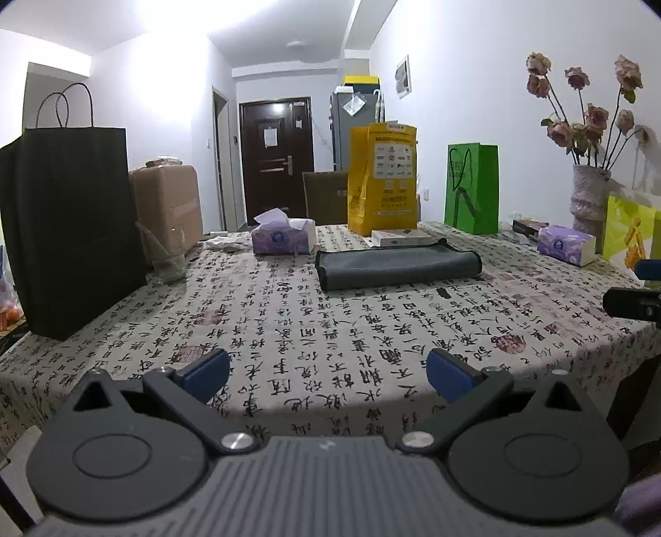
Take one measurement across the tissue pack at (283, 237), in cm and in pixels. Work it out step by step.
True size ≈ 9.5 cm
Edges: (283, 212), (283, 254)
Size in pixels = 254 - 212 = 42 px
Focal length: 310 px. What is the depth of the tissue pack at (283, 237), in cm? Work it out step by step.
Distance from the camera = focal length × true size / size in pixels = 310 × 9.5 / 42 = 70.1 cm
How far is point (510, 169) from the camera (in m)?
1.136
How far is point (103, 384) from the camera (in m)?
0.071
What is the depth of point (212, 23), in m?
2.388
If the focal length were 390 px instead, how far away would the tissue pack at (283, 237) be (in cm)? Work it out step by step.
Distance from the camera = focal length × true size / size in pixels = 390 × 9.5 / 42 = 88.2 cm
